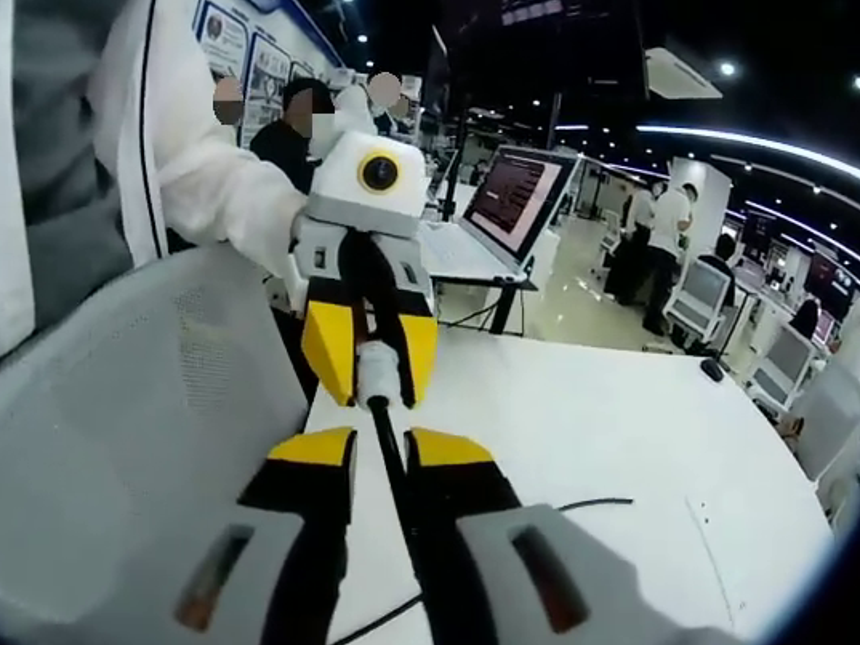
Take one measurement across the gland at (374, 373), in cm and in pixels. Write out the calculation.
Real size ~ 1.7 cm
Edges: (358, 375), (397, 371)
Apparent size = sqrt((397 - 358)**2 + (375 - 371)**2) = 39 px
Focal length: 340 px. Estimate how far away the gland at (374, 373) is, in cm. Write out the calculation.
Depth = focal length * real size / apparent size = 340 * 1.7 / 39 = 14.8 cm
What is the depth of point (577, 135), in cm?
471.0
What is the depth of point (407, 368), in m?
0.147
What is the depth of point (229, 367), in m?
0.303
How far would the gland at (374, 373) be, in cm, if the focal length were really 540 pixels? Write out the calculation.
Depth = focal length * real size / apparent size = 540 * 1.7 / 39 = 23.5 cm
